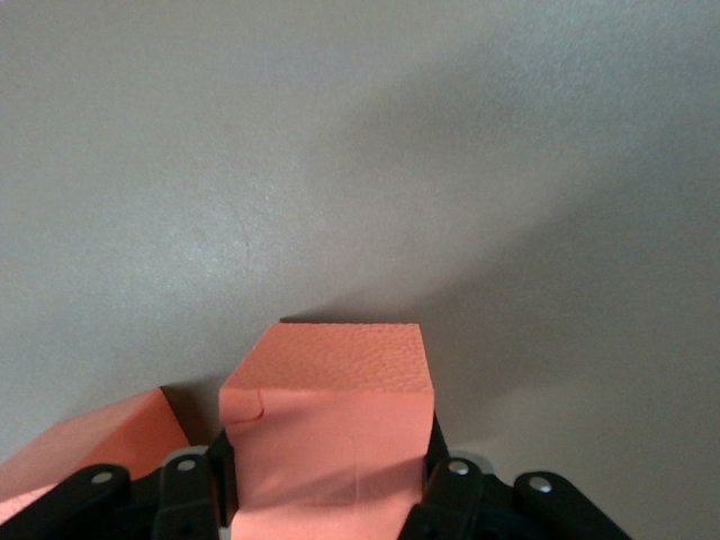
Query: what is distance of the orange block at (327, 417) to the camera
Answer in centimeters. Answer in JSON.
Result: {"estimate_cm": 12.3}
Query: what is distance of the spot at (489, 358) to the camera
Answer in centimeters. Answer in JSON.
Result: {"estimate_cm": 17.7}
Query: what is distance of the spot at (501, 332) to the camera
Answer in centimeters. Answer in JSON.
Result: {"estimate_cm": 17.5}
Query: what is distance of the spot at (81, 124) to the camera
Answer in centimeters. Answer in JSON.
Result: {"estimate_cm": 16.8}
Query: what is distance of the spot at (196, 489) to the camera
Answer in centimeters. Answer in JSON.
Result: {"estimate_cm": 10.1}
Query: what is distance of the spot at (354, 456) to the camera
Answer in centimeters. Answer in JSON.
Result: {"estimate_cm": 12.6}
